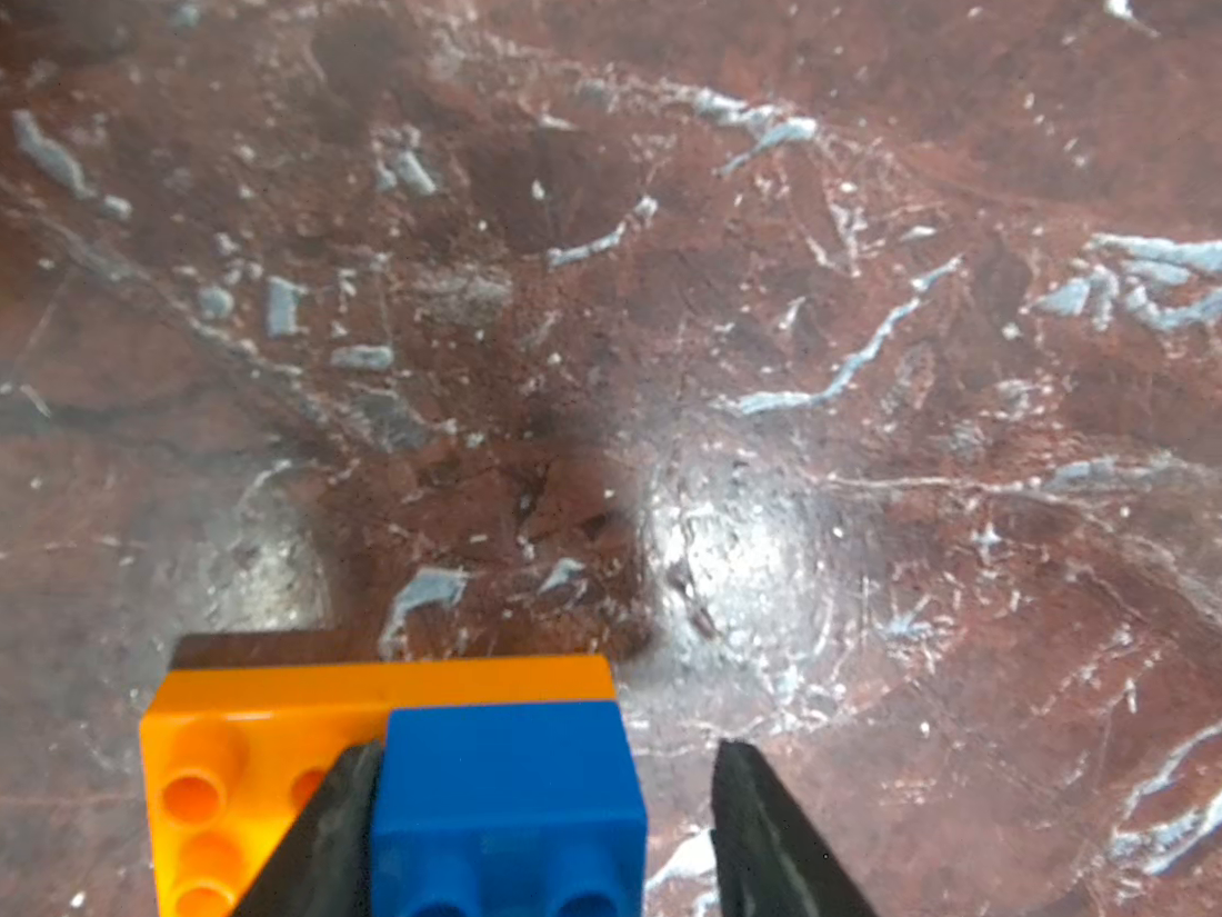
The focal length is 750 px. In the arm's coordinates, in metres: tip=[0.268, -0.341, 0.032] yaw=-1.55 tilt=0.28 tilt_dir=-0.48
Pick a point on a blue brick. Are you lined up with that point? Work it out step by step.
Blue brick: pixel (510, 846)
Spot straight below the gripper: (544, 776)
Error right in the image: about -0.006 m
Error up in the image: about 0.001 m
Image right, in the arm's axes = (cos(yaw), sin(yaw)) = (cos(-1.55), sin(-1.55)) = (0.021, -1.000)
Image up, in the arm's axes = (-sin(yaw), cos(yaw)) = (1.000, 0.021)
Move = error right * image right + error up * image up = -0.006 * (0.021, -1.000) + 0.001 * (1.000, 0.021) = (0.001, 0.006) m
Target = tip + move = (0.268, -0.341) + (0.001, 0.006) = (0.269, -0.335) m
Length of the move = sqrt(0.001^2 + 0.006^2) = 0.006 m
Lined up (within 0.02 m)? 0.006 < 0.02, so yes
